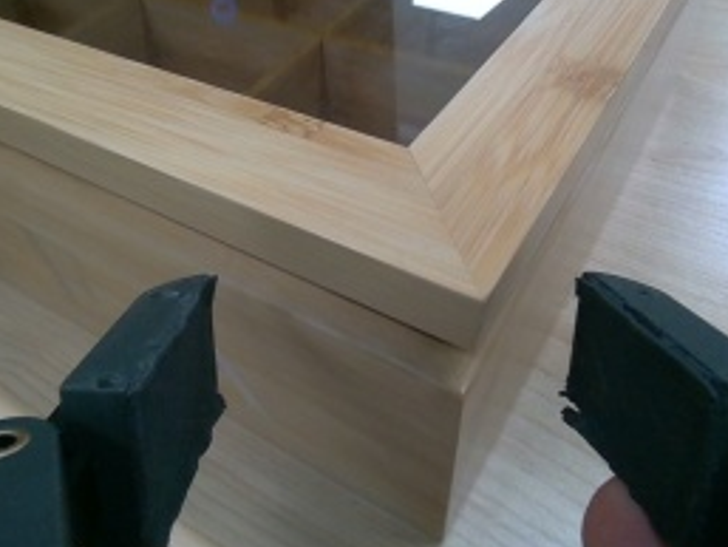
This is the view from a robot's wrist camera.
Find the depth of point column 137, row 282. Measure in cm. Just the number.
14.5
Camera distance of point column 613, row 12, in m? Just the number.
0.121
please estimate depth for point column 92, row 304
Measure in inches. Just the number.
7.1
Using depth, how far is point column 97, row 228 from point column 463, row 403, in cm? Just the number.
9.0
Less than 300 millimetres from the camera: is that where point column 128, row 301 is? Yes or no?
Yes.
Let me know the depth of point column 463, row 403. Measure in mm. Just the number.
89
